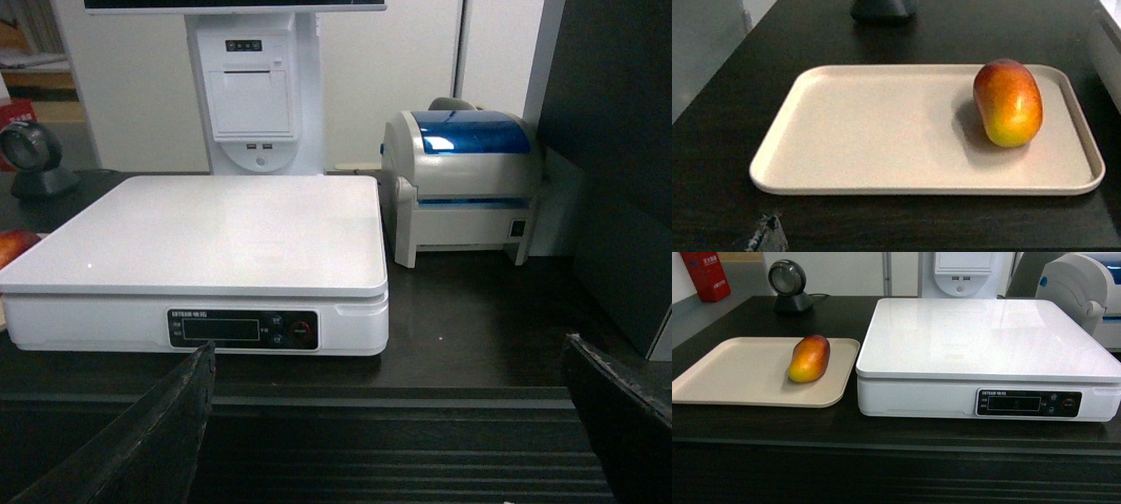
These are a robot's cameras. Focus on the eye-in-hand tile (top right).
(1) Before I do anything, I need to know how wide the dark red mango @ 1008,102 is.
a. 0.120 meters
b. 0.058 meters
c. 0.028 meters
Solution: b
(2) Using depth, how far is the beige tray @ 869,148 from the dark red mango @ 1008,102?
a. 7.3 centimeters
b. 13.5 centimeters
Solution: b
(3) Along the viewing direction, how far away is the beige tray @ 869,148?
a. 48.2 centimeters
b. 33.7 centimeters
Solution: a
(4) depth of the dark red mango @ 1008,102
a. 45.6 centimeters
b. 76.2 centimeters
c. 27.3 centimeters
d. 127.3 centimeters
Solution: a
